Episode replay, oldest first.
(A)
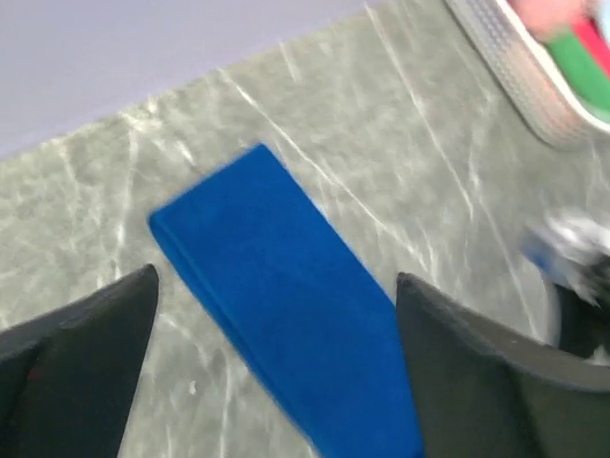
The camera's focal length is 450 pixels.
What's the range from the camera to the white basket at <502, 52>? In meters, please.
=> about 0.595 metres
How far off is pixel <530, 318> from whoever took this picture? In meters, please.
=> about 0.521 metres
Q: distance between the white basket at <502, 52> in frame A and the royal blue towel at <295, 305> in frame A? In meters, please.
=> about 0.438 metres
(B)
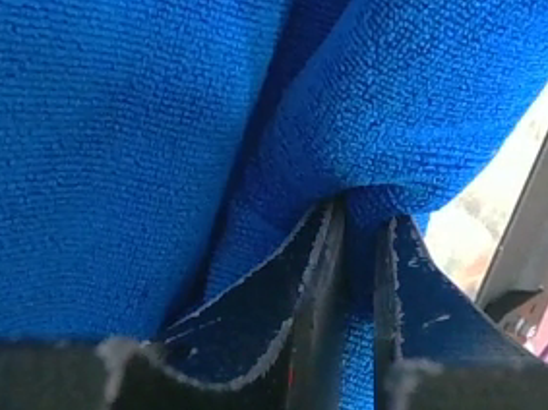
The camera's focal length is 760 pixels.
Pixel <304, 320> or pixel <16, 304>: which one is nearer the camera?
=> pixel <304, 320>
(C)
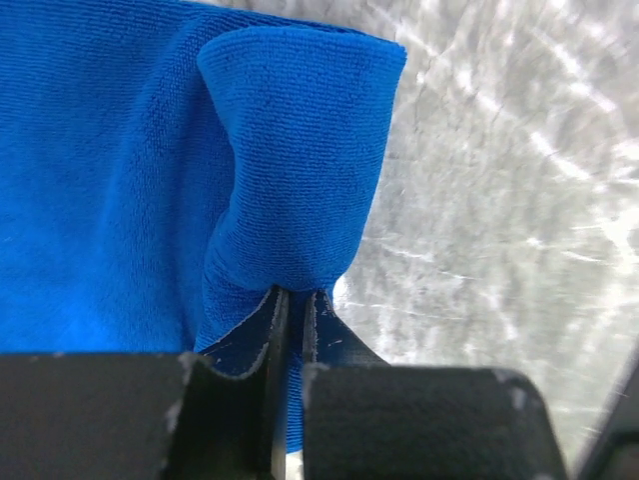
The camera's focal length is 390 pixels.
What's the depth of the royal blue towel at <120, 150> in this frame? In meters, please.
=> about 0.134 metres
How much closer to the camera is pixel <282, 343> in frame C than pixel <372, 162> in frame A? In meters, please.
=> 0.437 metres
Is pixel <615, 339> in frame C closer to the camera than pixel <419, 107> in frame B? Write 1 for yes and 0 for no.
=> 0
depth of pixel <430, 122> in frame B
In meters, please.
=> about 0.127 metres
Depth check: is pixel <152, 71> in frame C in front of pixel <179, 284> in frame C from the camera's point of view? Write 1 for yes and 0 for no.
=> 1
